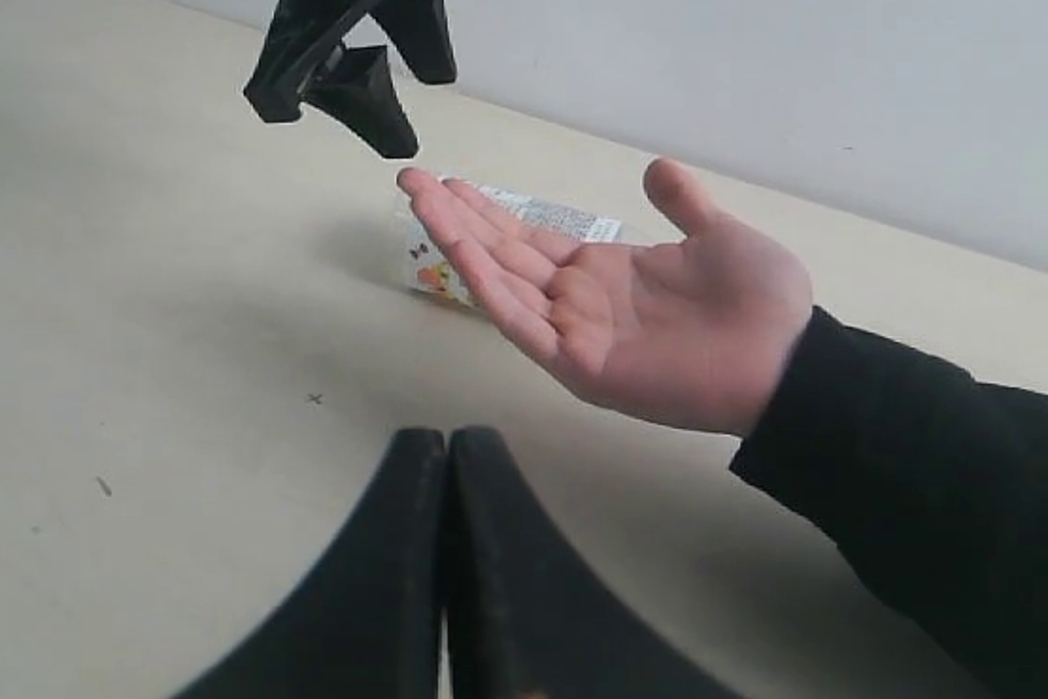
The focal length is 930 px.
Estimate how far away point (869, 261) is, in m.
0.617
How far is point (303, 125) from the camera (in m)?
0.734
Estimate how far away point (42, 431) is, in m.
0.445
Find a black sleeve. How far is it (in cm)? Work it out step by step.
Location: (911, 461)
Edges: (871, 591), (1032, 393)
Size in pixels = √((1032 − 871)² + (591 − 393)²) = 255 px
True size ≈ 8.4 cm
Depth = focal length × true size ÷ size in pixels = 930 × 8.4 ÷ 255 = 30.6 cm
